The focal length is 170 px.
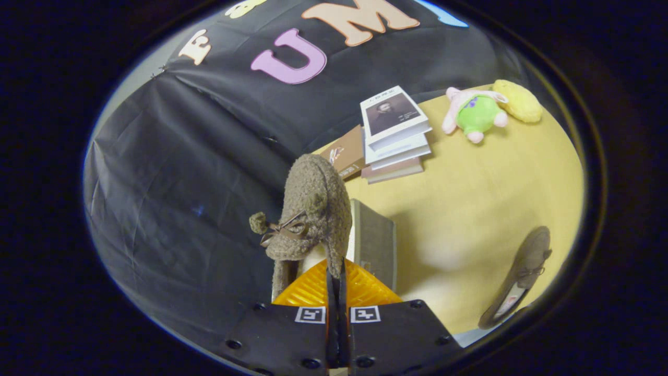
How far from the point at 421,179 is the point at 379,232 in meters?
0.20

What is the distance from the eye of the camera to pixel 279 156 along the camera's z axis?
0.94 meters

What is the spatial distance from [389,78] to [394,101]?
271mm

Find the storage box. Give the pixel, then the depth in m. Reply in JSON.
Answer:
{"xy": [373, 243], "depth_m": 0.266}

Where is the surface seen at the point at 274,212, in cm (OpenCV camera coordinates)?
(-32.3, 10.2, 82.3)

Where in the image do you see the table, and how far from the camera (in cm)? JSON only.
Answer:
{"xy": [469, 209], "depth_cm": 27.9}

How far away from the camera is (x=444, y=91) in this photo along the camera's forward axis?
48.9 centimetres

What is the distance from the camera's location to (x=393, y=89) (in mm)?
474

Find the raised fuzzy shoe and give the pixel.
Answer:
(313,209)

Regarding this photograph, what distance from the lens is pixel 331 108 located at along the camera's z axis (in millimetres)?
750

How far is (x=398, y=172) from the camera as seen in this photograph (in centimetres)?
41.4

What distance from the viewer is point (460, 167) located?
1.070 feet

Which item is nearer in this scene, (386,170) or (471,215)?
(471,215)

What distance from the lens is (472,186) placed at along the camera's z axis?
0.29m

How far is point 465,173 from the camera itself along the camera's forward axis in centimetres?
31.2

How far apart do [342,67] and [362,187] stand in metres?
0.59

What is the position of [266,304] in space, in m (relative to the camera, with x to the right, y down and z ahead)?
(-0.037, 0.065, 0.065)

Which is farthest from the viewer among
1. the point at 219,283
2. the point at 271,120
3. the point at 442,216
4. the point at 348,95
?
the point at 271,120

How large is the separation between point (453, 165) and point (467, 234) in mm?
189

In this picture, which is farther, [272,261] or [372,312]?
[272,261]
